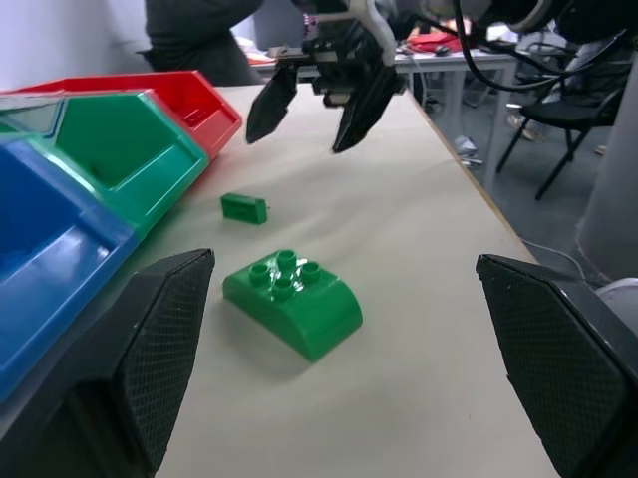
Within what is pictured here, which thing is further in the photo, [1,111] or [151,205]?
[1,111]

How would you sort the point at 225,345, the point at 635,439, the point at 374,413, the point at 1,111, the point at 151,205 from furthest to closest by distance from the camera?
1. the point at 1,111
2. the point at 151,205
3. the point at 225,345
4. the point at 374,413
5. the point at 635,439

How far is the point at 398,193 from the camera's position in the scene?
11.44 inches

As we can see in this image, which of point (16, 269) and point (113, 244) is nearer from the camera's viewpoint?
point (16, 269)

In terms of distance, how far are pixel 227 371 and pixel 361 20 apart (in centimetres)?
24.3

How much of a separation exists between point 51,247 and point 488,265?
0.526 ft

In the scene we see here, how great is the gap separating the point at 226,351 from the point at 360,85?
210 millimetres

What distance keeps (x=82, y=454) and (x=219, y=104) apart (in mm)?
364

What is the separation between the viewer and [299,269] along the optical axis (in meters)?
0.182

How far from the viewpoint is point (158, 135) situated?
28.3cm

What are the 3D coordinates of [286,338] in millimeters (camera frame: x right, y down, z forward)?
(-14, 42, 166)

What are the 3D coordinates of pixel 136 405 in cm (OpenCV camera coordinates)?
(-2.8, 2.6, 6.0)

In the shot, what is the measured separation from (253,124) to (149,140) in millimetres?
84

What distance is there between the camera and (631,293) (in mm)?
340

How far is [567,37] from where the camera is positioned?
0.328m

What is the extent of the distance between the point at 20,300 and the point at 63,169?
0.068 m

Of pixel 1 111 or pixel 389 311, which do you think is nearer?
pixel 389 311

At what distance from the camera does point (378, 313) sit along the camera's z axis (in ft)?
0.600

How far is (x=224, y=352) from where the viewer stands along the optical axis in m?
0.167

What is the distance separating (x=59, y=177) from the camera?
0.173 metres

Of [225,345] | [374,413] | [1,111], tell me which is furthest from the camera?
[1,111]

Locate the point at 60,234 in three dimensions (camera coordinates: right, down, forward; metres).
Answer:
(-0.108, -0.002, 0.163)

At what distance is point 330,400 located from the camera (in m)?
0.143
